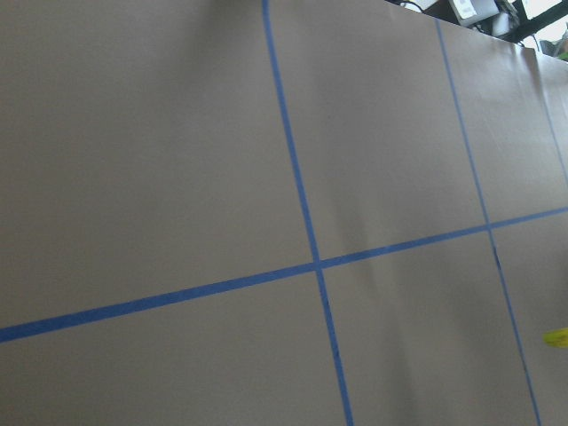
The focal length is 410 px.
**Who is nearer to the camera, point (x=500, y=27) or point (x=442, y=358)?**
Point (x=442, y=358)

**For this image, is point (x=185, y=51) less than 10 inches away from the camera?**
No

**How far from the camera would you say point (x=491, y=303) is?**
Approx. 26.0 inches

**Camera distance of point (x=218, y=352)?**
Approx. 15.1 inches

